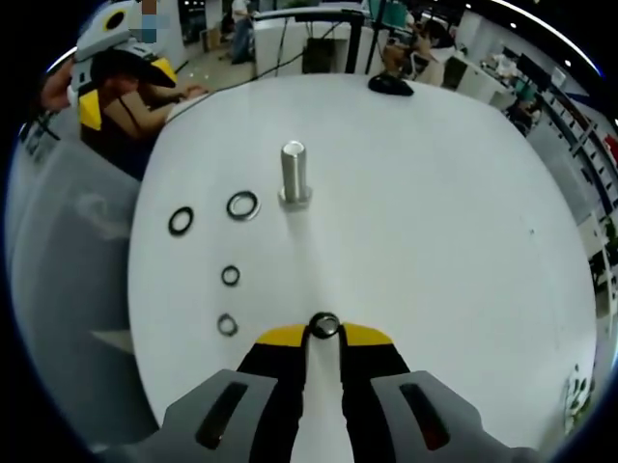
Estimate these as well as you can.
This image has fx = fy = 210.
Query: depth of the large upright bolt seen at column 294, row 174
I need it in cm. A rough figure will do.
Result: 16 centimetres
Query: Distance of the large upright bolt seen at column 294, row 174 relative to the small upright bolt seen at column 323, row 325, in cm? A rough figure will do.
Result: 12 centimetres
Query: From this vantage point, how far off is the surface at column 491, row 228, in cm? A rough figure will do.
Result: 20 centimetres
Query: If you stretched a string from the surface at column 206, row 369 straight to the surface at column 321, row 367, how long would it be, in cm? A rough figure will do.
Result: 10 centimetres
